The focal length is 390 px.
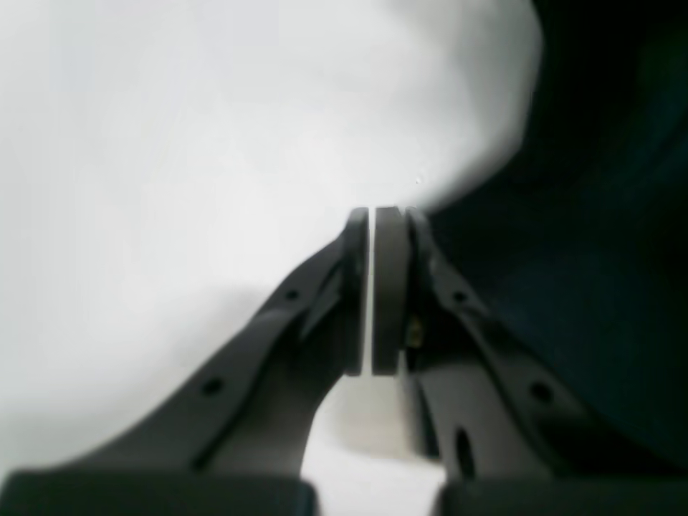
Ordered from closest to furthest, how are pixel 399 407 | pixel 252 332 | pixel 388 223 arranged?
pixel 252 332, pixel 388 223, pixel 399 407

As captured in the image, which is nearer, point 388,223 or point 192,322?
point 388,223

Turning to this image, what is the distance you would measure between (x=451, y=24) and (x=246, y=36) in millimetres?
102

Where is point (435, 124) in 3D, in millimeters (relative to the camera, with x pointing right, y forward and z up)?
(41, 172, 60)

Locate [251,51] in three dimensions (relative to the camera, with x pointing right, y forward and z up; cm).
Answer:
(-4.6, 20.1, 10.4)

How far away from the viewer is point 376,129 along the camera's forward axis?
7.06 inches

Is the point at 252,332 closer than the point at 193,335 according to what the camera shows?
Yes

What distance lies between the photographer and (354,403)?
171 millimetres

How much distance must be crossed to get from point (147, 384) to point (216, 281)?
0.199 feet

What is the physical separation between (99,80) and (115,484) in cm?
24.7

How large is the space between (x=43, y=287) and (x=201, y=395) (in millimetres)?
210

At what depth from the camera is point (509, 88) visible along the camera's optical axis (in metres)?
0.165

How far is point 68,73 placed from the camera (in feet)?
0.762

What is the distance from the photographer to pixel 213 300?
193 millimetres

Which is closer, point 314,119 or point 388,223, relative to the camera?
point 388,223

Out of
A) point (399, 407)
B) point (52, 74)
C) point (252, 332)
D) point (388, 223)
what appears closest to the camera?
point (252, 332)

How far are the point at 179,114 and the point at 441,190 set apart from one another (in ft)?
0.462

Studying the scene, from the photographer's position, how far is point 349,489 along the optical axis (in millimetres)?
168

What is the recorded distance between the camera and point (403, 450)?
0.164m

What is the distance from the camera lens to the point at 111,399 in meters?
0.201

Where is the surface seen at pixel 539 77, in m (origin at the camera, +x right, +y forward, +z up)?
(0.084, 0.161, 0.078)

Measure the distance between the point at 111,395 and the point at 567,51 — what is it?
0.874 ft

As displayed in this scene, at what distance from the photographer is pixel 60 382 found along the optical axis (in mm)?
210
